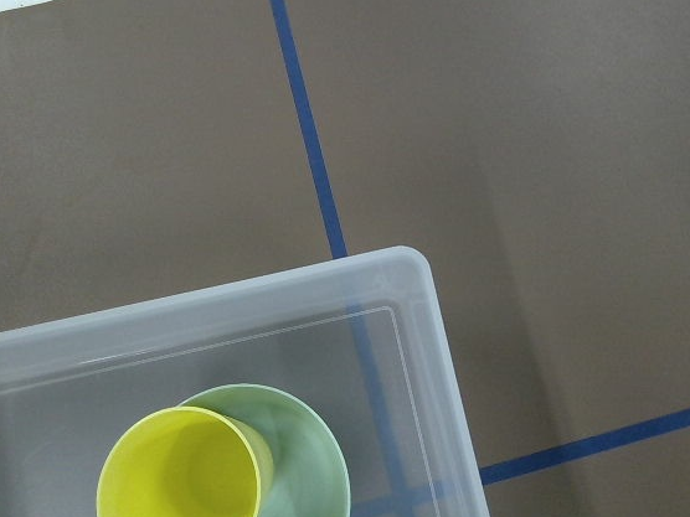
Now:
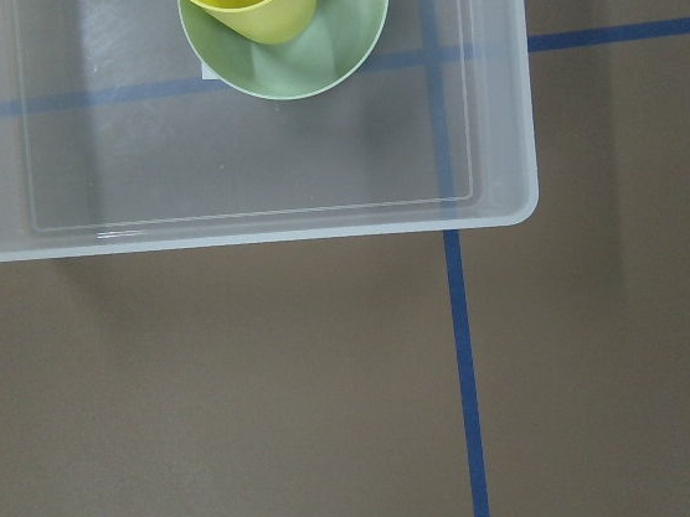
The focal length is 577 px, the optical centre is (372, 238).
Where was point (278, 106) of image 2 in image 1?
out of view
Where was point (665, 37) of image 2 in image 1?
[640, 442]
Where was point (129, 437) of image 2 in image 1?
out of view
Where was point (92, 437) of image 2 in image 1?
out of view
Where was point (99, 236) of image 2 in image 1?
out of view
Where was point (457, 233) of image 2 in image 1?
out of view
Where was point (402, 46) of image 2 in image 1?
[371, 496]
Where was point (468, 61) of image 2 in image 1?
[444, 502]
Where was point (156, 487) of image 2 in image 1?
out of view
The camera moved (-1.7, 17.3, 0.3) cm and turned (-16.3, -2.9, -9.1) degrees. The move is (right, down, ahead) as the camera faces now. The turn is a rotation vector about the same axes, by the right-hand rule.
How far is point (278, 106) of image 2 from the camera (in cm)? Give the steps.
Match in image 1: out of view, so can't triangulate
Depth: about 37.2 cm
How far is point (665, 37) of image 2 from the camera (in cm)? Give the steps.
Match in image 1: (640, 442)
Lens distortion: small
Without the rotation = (640, 442) rotated by (16.3, 2.9, 9.1) degrees = (635, 313)
Parallax in y = 313 - 37 = 276 px
Pixels from centre = 313 - 238 = 75 px
Depth = (focal length * move down - pixels from centre * move ahead) / parallax = (577 * 17.3 - 75 * 0.3) / 276 = (9982.1 - 22.5) / 276 = 9959.6 / 276 = 36.1 cm
